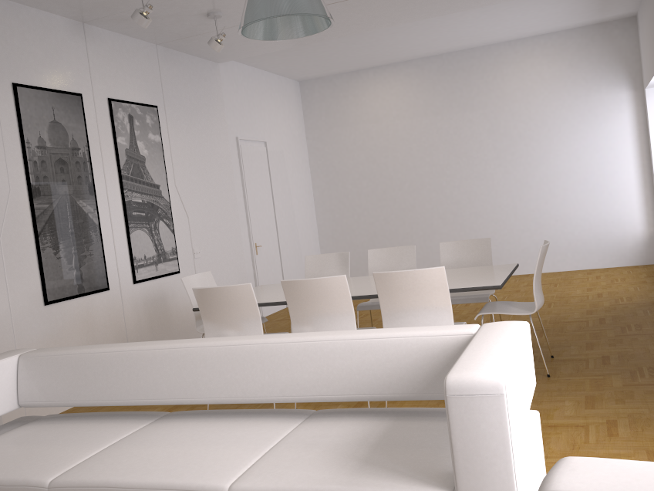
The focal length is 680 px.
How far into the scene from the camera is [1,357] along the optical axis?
3.36 m

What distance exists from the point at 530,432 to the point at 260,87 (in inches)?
326

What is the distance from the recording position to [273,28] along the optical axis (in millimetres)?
3451

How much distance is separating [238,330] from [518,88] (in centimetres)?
692

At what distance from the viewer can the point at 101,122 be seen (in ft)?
21.0

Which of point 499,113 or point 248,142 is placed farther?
point 499,113

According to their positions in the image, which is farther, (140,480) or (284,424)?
(284,424)

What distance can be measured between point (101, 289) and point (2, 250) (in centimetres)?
110

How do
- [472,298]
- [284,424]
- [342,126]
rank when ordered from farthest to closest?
[342,126]
[472,298]
[284,424]

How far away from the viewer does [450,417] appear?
1.97m

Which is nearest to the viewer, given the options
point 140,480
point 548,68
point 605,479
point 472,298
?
point 605,479

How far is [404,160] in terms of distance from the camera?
1082cm

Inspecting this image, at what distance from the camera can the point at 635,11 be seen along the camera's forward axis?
360 inches

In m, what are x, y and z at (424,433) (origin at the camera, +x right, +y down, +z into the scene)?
(0.36, 0.68, 2.49)

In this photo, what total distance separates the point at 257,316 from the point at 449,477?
288 centimetres

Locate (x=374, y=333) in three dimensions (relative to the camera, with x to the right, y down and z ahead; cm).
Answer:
(19, 35, 274)

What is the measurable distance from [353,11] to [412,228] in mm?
4598

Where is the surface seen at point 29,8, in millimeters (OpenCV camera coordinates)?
(-2454, -1959, 5691)

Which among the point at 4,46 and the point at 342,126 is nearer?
the point at 4,46

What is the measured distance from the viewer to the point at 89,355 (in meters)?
3.24

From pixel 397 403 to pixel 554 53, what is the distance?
708 centimetres

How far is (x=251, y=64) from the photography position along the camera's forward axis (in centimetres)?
962

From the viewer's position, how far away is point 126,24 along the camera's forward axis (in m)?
6.49
